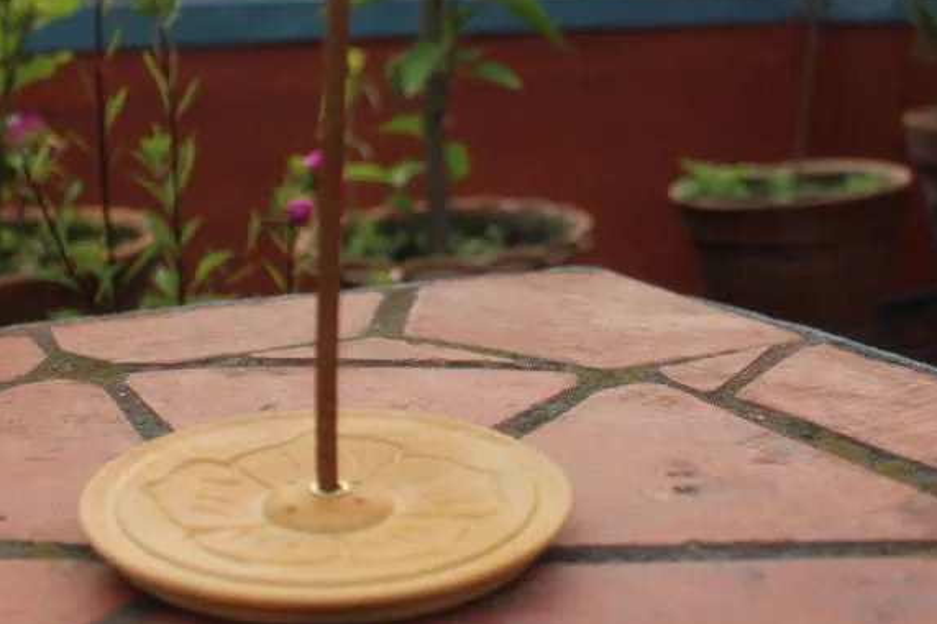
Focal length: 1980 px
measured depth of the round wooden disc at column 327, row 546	40.9 centimeters
